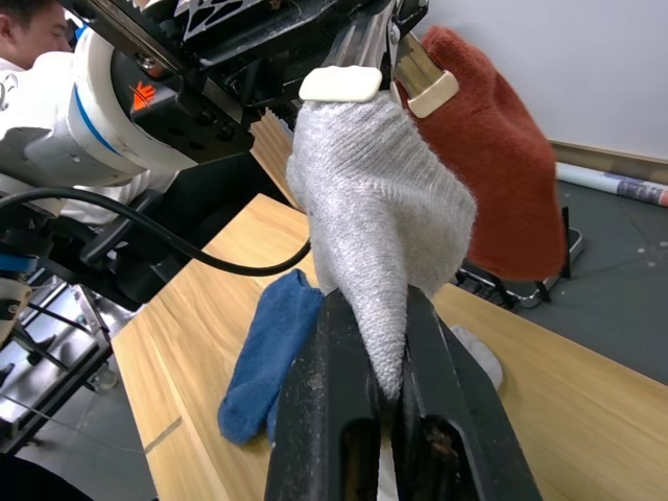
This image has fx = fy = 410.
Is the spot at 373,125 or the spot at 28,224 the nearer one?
Measured from the camera, the closer of the spot at 373,125 and the spot at 28,224 is the spot at 373,125.

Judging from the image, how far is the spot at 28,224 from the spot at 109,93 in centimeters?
The Euclidean distance from the spot at 28,224 to the spot at 109,93 measures 9.9 cm.

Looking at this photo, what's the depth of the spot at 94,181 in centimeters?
The spot at 94,181 appears at a camera distance of 21.4 cm.

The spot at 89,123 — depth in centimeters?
The distance from the camera to the spot at 89,123 is 17.3 cm.

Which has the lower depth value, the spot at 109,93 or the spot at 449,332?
In the depth comparison of the spot at 109,93 and the spot at 449,332, the closer one is the spot at 449,332.

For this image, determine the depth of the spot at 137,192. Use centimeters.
The spot at 137,192 lies at roughly 101.5 cm from the camera.

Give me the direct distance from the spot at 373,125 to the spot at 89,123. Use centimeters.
In the real scene, the spot at 373,125 and the spot at 89,123 are separated by 14.8 cm, point to point.

